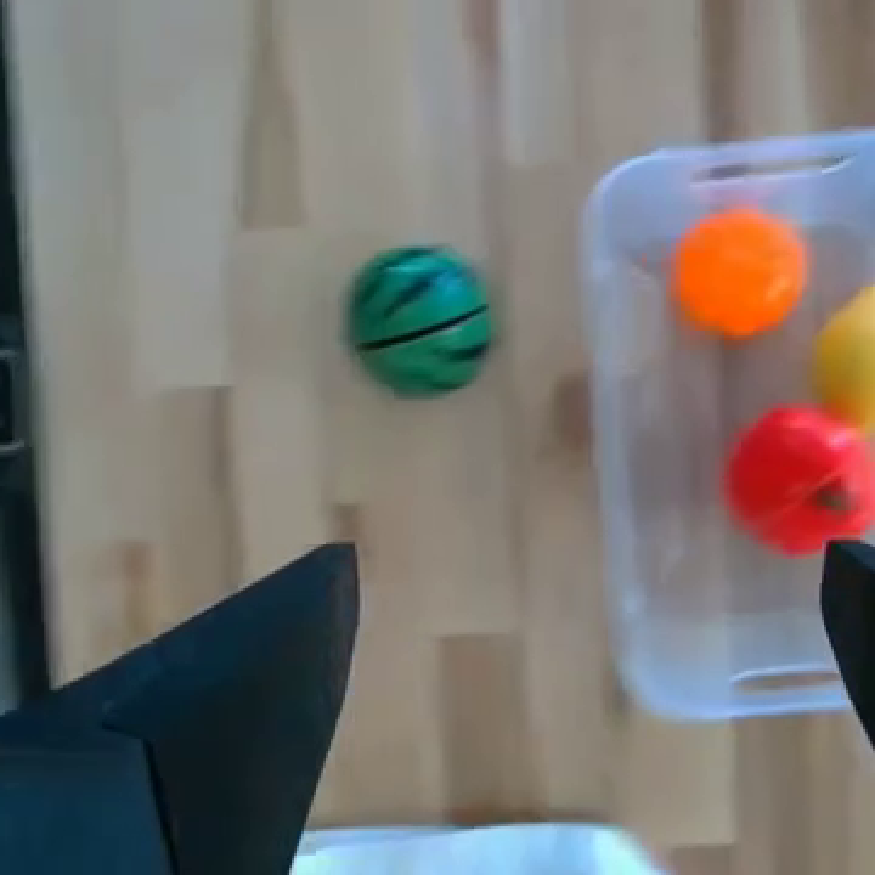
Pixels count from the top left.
To protect a centred gripper from the lemon at (x=868, y=348), on which side should a bumper pad go, right or left?
(a) left
(b) right
Answer:
b
Pulling the red pepper at (x=805, y=470) to centre it in the picture: is the leading edge its left or right side?
(a) left
(b) right
Answer:
a
